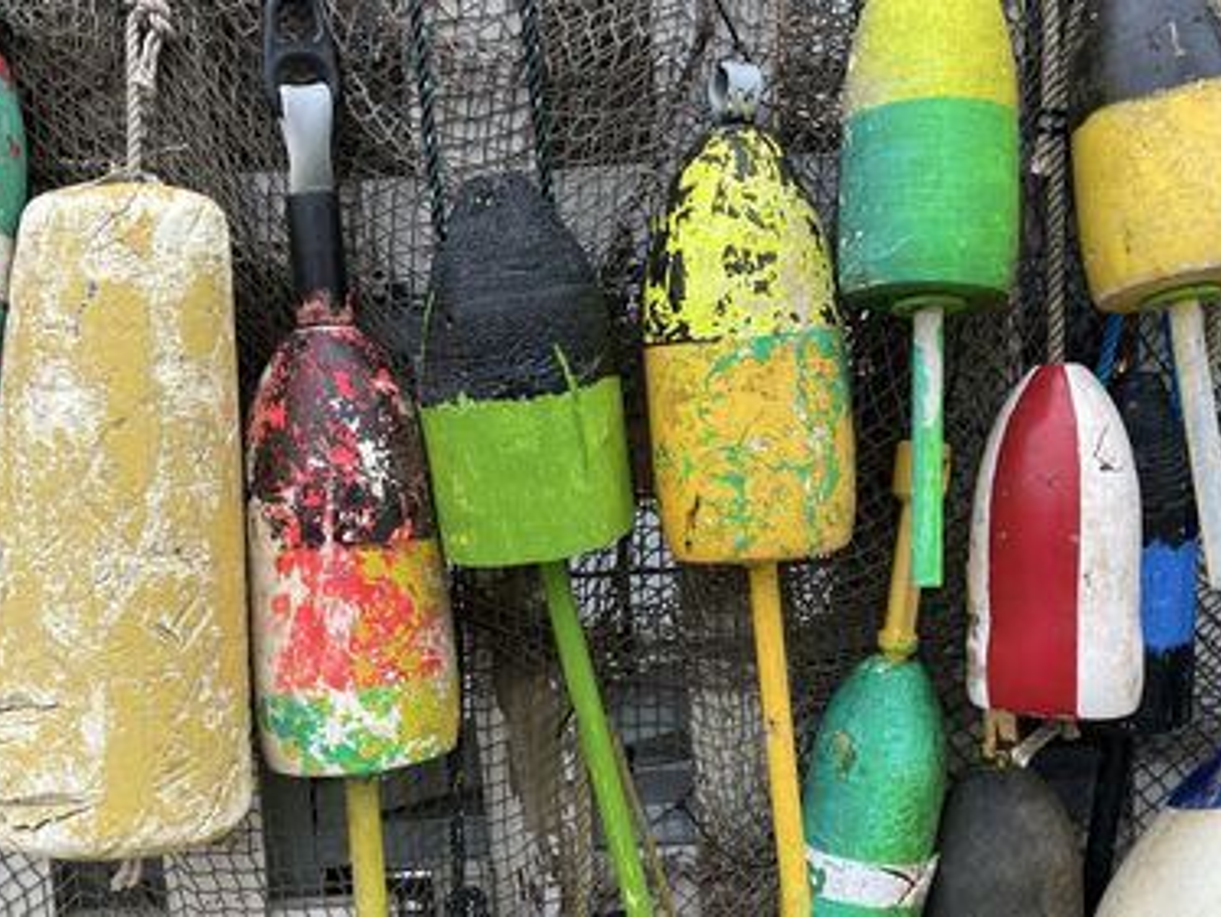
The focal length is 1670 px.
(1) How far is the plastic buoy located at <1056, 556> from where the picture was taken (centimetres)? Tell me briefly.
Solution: It's roughly 106.0 centimetres from the lens.
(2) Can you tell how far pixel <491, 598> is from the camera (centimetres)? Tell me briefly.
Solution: Approximately 121.2 centimetres.
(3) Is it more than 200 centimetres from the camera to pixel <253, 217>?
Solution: No.
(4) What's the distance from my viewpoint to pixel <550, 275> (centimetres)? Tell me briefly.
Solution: Pixel <550, 275> sits about 104.4 centimetres away.
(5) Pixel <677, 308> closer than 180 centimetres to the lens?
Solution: Yes.
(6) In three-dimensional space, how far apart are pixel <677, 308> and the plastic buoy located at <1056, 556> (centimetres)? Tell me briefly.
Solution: Roughly 28.8 centimetres.
